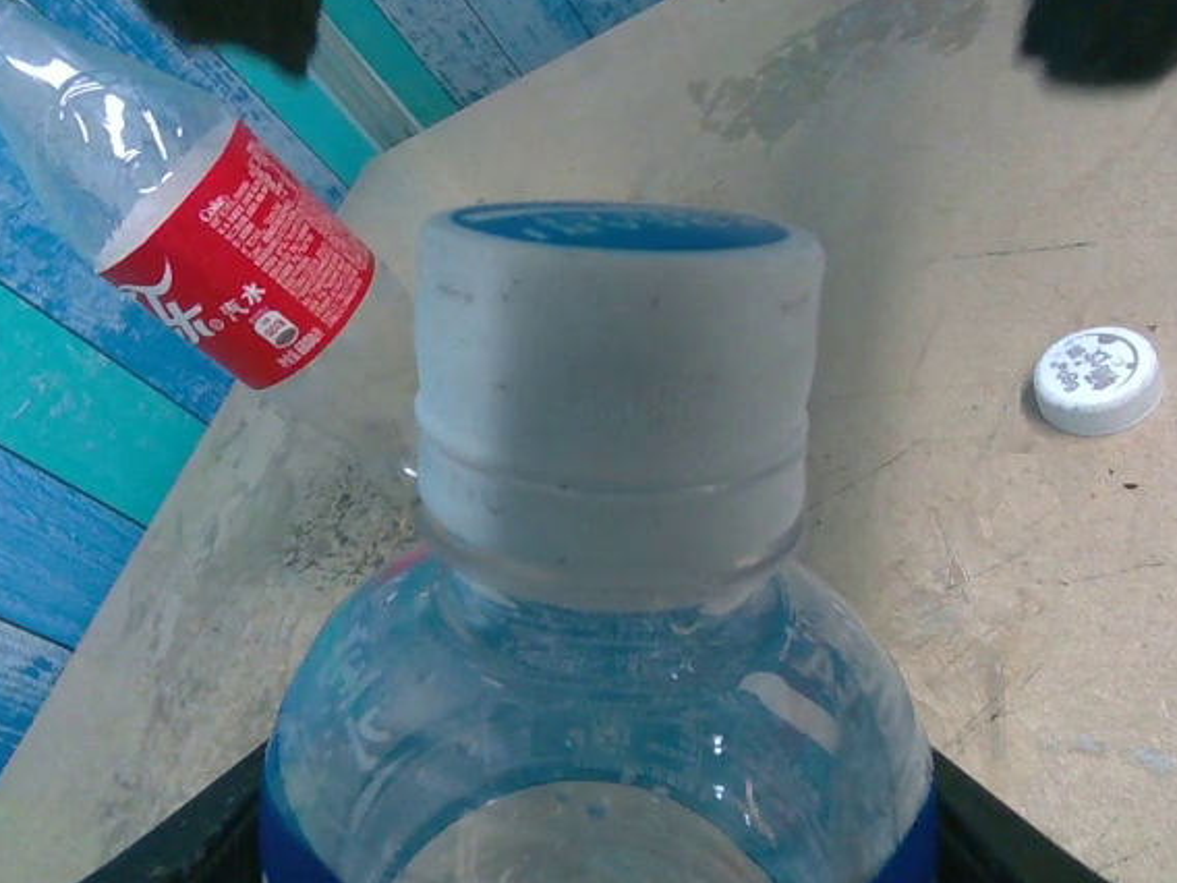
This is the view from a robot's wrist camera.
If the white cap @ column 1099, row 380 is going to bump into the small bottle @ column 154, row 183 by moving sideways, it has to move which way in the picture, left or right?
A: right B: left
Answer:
B
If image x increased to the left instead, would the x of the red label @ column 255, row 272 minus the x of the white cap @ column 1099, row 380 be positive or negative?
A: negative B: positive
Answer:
B
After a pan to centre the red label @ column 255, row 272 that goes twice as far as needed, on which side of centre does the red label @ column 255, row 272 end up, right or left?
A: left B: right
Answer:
B
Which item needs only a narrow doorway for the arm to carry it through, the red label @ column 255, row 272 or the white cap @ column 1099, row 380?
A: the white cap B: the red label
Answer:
A
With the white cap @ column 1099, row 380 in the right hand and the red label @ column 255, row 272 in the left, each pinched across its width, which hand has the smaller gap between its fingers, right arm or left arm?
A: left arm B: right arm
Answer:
B
